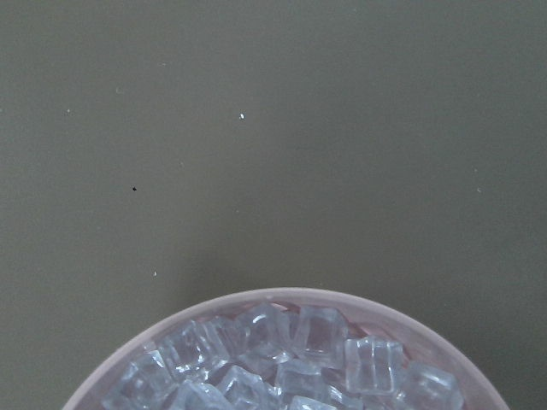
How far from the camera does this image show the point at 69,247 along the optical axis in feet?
0.79

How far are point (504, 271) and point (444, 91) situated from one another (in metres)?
0.12

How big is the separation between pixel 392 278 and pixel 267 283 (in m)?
0.08

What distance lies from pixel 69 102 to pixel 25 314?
0.433 feet

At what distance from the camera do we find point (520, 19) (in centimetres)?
26.6

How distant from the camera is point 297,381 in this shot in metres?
0.19

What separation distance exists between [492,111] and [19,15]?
1.019 feet

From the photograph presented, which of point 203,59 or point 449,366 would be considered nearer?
point 449,366

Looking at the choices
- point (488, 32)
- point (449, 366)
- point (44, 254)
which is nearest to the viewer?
point (449, 366)

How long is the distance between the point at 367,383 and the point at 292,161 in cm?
13.3

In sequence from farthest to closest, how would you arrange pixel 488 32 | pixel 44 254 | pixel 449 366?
pixel 488 32
pixel 44 254
pixel 449 366

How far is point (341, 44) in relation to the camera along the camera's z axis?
25.8cm

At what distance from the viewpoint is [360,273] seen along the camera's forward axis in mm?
250

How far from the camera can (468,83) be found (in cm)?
26.1

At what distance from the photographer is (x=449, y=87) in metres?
0.26

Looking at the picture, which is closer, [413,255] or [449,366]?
[449,366]

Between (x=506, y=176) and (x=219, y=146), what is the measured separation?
18.7cm

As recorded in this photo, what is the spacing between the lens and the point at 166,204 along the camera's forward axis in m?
0.25

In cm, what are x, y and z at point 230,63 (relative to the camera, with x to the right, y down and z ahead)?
(-2.8, -9.2, 25.4)

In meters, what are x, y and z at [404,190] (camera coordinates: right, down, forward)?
(0.084, -0.011, 0.254)

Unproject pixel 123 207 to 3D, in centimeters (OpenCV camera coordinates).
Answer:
(-9.3, 0.0, 24.5)

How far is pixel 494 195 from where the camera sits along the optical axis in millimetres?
257

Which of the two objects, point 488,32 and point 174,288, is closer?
point 174,288
